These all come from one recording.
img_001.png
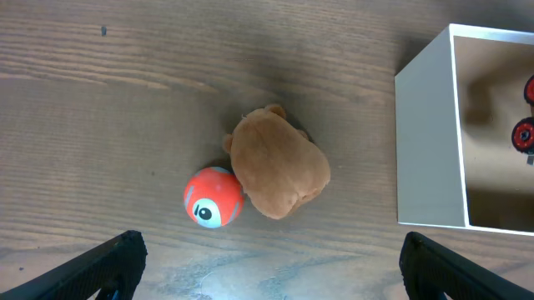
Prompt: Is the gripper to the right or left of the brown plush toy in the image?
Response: Left

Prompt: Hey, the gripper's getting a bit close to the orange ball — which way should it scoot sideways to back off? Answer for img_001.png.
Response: Right

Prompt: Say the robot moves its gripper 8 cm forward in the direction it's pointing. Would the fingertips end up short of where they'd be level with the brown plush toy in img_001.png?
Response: Yes

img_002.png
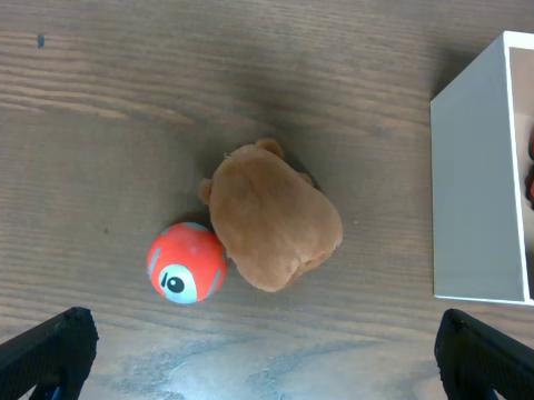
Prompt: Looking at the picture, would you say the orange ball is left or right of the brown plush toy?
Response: Left

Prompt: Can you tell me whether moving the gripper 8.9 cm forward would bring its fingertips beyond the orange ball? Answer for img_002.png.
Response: No

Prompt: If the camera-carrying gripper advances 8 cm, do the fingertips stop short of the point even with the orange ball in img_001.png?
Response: Yes

